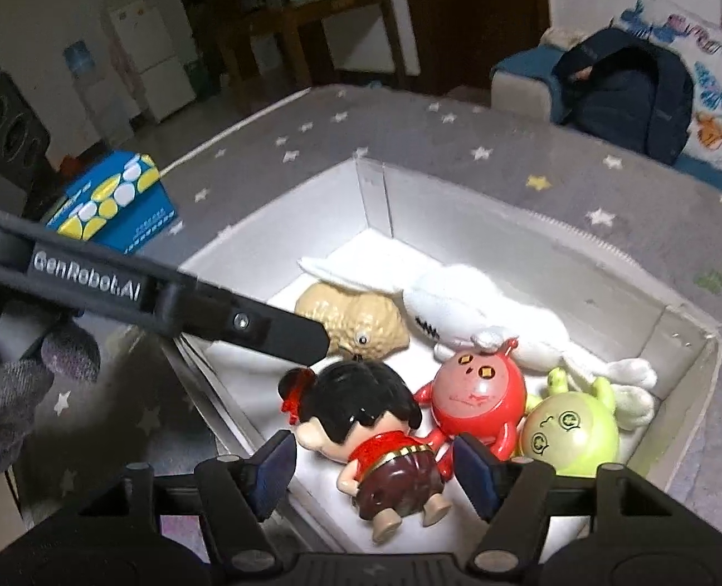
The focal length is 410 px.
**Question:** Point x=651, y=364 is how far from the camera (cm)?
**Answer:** 18

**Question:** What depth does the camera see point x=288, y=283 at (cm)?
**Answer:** 33

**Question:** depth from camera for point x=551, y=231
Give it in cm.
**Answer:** 22

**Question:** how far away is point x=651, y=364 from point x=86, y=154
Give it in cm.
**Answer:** 488

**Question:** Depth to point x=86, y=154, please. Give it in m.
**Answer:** 3.58

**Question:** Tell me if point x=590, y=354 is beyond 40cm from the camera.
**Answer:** no

